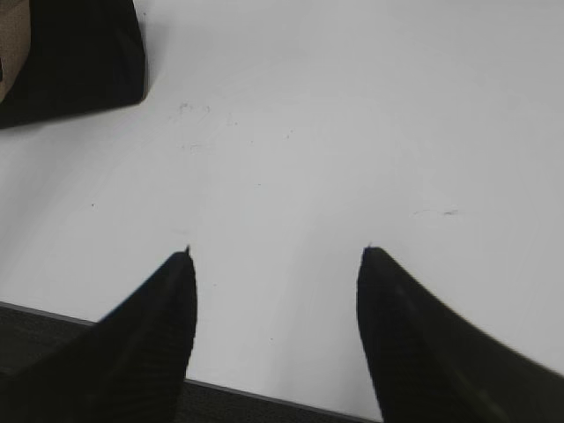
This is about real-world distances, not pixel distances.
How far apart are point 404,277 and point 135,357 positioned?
0.061 m

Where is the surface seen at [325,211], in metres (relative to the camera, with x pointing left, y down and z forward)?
(-0.039, 0.015, 0.403)

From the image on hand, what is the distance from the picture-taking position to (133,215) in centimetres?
40.1

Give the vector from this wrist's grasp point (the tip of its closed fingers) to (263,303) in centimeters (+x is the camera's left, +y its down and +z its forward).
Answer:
(1.5, 6.3, 23.2)

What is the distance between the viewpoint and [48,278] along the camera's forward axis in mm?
367

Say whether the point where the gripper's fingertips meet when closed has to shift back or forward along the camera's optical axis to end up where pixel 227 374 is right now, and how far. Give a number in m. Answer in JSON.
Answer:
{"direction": "forward", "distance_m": 0.202}

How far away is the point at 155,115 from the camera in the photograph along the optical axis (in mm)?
473

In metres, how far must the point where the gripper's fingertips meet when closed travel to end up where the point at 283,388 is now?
0.227

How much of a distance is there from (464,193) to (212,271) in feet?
0.808

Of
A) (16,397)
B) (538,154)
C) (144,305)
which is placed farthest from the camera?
(538,154)

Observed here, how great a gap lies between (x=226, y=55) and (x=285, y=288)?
311 millimetres

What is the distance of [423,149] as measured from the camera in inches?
17.48

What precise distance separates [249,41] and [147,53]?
0.126 metres

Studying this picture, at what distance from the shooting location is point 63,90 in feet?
1.448

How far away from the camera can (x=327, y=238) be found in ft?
1.268

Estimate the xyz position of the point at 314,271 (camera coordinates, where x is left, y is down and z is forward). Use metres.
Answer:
(-0.026, 0.065, 0.368)

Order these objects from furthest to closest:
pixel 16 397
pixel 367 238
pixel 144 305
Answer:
pixel 367 238, pixel 144 305, pixel 16 397

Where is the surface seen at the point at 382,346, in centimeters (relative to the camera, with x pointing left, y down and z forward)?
(-2.3, 3.5, 10.1)

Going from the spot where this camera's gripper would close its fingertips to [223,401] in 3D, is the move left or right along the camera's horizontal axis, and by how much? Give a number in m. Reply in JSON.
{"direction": "left", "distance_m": 0.043}

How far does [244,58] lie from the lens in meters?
0.527

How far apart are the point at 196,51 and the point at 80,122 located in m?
0.162

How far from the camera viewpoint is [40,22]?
0.396 meters

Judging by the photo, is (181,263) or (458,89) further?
(458,89)

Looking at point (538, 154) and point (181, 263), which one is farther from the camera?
point (538, 154)

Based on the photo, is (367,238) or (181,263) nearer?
(181,263)

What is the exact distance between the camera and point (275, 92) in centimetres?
49.3

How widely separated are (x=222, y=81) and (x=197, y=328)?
0.287m
